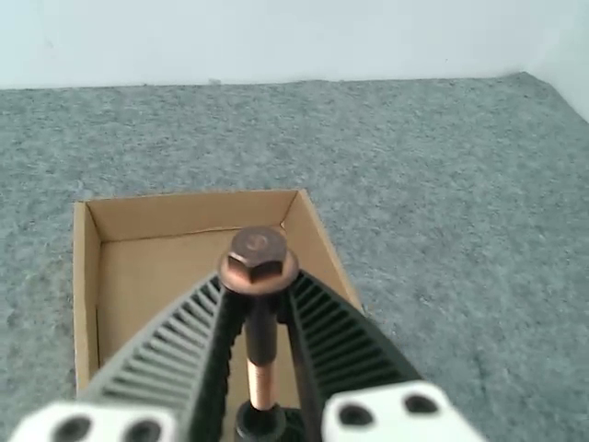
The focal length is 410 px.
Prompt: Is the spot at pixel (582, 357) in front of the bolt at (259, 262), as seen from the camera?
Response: No.

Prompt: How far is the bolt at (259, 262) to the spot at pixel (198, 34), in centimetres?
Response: 33.5 centimetres.

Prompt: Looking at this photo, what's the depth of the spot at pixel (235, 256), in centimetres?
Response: 10.3 centimetres.

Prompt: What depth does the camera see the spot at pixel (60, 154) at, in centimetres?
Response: 31.1 centimetres.

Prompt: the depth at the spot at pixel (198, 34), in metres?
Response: 0.373 metres.

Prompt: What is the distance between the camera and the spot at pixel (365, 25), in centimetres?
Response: 43.3 centimetres.

